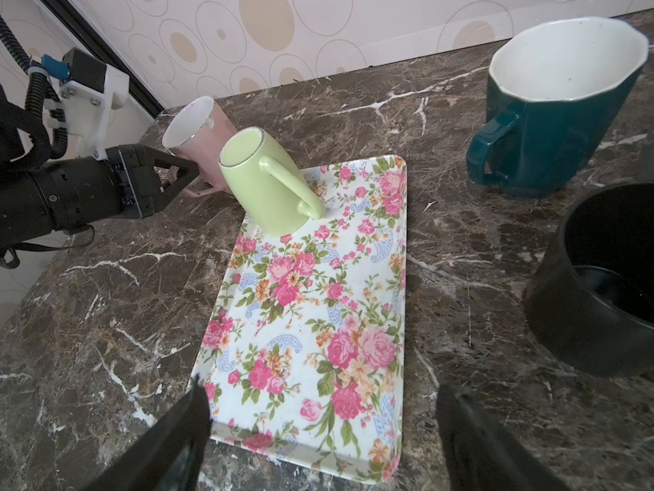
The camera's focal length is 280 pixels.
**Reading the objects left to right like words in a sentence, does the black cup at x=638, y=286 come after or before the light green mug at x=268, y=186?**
After.

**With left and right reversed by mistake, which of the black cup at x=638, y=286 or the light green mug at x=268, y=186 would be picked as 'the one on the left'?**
The black cup.

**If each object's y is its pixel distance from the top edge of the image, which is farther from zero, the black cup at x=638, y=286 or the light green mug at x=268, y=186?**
The black cup.

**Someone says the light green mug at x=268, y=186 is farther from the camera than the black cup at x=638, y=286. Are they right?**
Yes.

